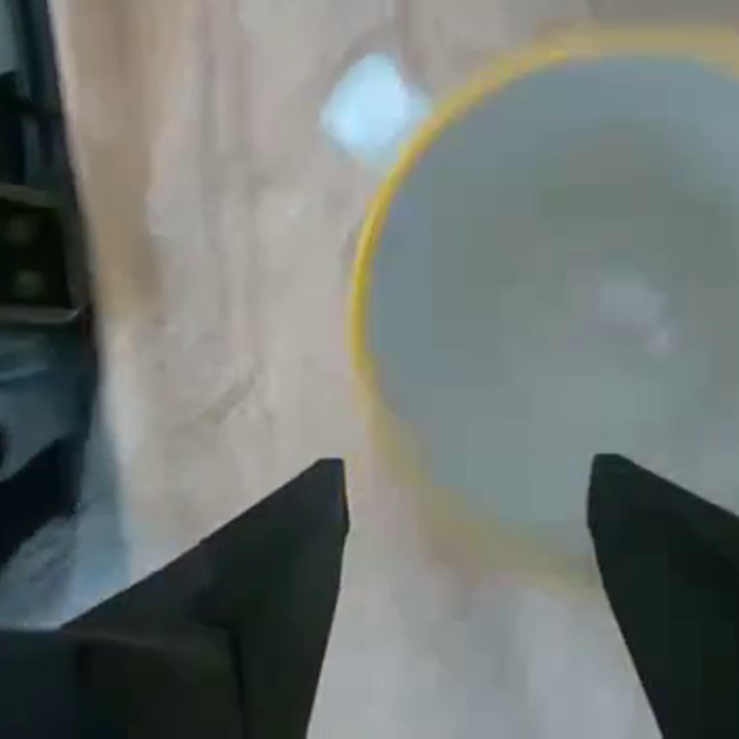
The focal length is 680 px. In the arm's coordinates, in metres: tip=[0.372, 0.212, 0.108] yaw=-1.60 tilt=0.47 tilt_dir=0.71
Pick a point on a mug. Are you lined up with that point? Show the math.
Mug: pixel (630, 318)
Where the gripper would land: (548, 417)
Gap right in the image ≈ 0.024 m
Gap up in the image ≈ 0.032 m
Image right, in the arm's axes = (cos(yaw), sin(yaw)) = (cos(-1.60), sin(-1.60)) = (-0.029, -1.000)
Image up, in the arm's axes = (-sin(yaw), cos(yaw)) = (1.000, -0.029)
Move = gap right × image right + gap up × image up = 0.024 × (-0.029, -1.000) + 0.032 × (1.000, -0.029) = (0.031, -0.025) m
Goal = tip + move = (0.372, 0.212) + (0.031, -0.025) = (0.403, 0.187) m
Length of the move = √(0.031² + (-0.025)²) = 0.040 m
Lined up (within 0.02 m)? 0.040 ≥ 0.02, so no
